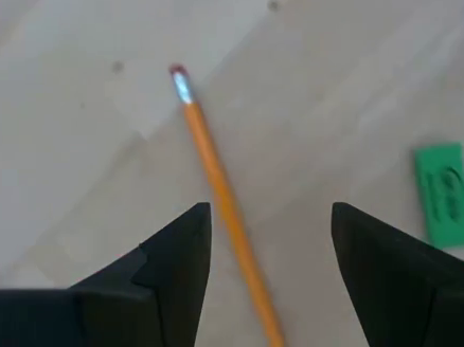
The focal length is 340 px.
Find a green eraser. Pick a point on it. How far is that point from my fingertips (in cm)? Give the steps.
Where the fingertips would meet: at (273, 219), depth ≈ 11.0 cm
Green eraser: at (441, 168), depth ≈ 14.8 cm
Ahead = object depth - fingertip depth = 14.8 - 11.0 = 3.8 cm
Right of the fingertips ≈ 7.6 cm
Down from the fingertips ≈ -1.5 cm
Straight-line distance = √(ahead² + right² + down²) = √(3.8² + 7.6² + (-1.5)²) = 8.6 cm
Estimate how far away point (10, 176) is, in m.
0.174
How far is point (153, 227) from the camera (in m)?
0.167
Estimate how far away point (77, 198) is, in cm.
17.1
